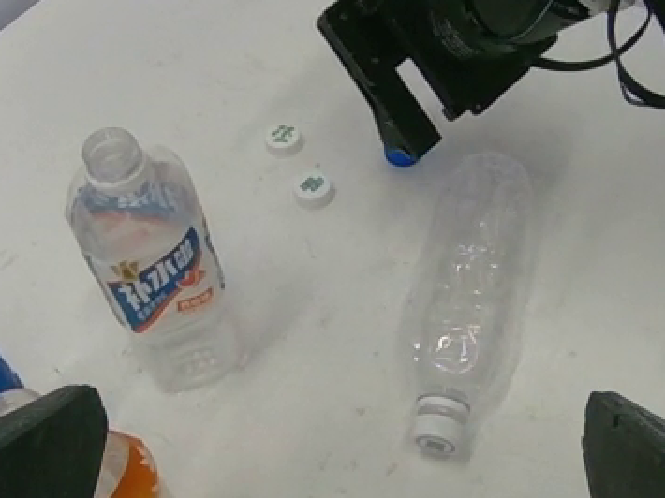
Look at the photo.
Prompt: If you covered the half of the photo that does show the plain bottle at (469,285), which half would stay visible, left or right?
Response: Left

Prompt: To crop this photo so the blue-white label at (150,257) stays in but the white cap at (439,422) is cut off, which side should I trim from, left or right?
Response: Right

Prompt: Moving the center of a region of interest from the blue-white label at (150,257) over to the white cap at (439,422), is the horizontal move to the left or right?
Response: Right

